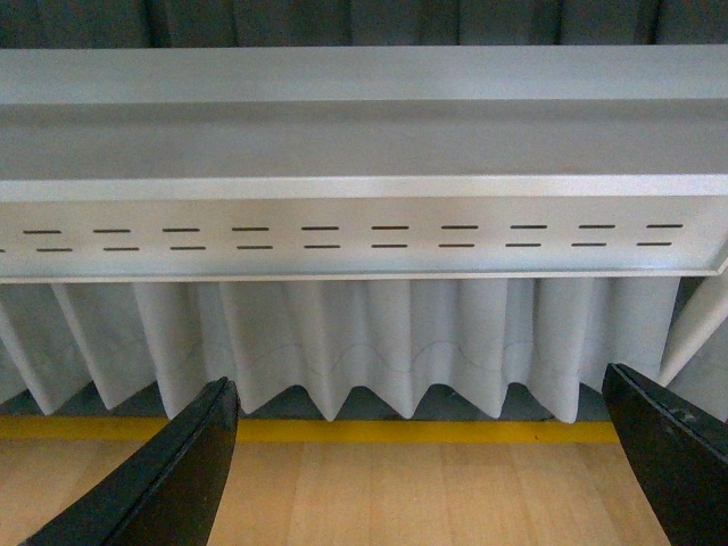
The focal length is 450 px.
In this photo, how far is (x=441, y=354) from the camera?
76.2 cm

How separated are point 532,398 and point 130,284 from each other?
70.9cm

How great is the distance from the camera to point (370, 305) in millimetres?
694

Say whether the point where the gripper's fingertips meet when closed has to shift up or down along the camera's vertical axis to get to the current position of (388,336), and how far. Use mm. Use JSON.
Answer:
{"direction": "down", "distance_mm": 69}

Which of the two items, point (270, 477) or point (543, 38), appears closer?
point (543, 38)

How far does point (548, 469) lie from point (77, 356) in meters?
0.824

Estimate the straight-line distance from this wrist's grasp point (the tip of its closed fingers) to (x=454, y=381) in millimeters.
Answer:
709

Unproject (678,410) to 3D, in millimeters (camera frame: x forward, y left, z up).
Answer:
(79, -55, -23)

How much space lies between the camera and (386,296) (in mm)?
676

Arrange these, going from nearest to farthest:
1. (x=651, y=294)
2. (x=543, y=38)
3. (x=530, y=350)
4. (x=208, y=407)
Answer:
(x=208, y=407) < (x=543, y=38) < (x=651, y=294) < (x=530, y=350)

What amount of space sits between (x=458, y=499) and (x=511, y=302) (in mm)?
318

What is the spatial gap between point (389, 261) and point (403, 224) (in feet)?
0.241

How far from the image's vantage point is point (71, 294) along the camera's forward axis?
0.678m

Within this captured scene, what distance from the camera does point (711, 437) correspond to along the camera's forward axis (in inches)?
2.83

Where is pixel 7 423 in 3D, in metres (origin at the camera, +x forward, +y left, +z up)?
(0.816, 0.649, -0.264)

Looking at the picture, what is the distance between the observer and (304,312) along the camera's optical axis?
706 millimetres

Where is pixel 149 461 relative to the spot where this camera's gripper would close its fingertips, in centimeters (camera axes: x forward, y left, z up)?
(-2.7, 4.3, -0.7)

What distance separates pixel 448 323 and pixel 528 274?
0.165 m

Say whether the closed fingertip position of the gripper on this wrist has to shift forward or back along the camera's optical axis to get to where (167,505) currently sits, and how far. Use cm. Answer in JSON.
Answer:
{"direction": "back", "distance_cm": 2.7}

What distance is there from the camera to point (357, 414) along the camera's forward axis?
0.837 metres

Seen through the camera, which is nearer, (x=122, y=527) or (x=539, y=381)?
(x=122, y=527)

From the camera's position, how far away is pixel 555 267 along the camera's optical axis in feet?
2.032

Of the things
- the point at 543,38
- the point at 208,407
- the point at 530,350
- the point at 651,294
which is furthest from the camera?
the point at 530,350

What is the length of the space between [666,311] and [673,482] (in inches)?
28.47

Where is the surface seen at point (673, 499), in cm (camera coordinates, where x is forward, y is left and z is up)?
(8.0, -5.5, -3.9)

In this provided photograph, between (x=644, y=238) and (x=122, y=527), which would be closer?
(x=122, y=527)

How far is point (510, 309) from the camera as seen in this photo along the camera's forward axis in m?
0.703
